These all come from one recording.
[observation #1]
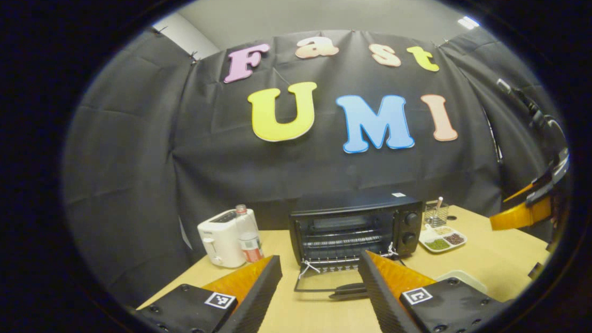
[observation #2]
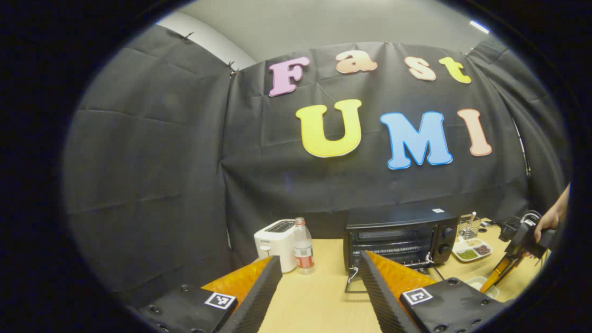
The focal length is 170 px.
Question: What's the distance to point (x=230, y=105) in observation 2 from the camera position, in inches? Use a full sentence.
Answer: From where the picture was taken, point (x=230, y=105) in observation 2 is about 44.6 inches away.

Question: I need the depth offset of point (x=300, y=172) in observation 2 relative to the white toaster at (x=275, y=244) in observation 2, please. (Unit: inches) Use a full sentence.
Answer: The distance from the camera to point (x=300, y=172) in observation 2 exceeds that to the white toaster at (x=275, y=244) in observation 2 by 15.1 inches.

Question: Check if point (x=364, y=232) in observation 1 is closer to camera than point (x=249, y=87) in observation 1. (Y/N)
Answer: Y

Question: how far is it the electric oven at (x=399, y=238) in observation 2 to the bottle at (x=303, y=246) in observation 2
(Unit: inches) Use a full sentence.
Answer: Going straight from the electric oven at (x=399, y=238) in observation 2 to the bottle at (x=303, y=246) in observation 2 covers 14.7 inches.

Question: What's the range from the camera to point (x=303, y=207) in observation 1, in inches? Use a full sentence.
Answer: Seen from the camera, point (x=303, y=207) in observation 1 lies at a depth of 18.5 inches.

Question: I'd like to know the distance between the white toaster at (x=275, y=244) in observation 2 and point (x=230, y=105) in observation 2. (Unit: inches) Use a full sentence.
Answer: A straight line from the white toaster at (x=275, y=244) in observation 2 to point (x=230, y=105) in observation 2 would be 43.5 inches long.

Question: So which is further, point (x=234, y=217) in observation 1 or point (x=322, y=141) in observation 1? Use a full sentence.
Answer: Out of point (x=234, y=217) in observation 1 and point (x=322, y=141) in observation 1, the one further from the camera is point (x=322, y=141) in observation 1.

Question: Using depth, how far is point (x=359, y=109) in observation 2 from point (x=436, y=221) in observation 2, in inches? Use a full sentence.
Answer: Point (x=436, y=221) in observation 2 lies at a distance from point (x=359, y=109) in observation 2 of about 28.6 inches.

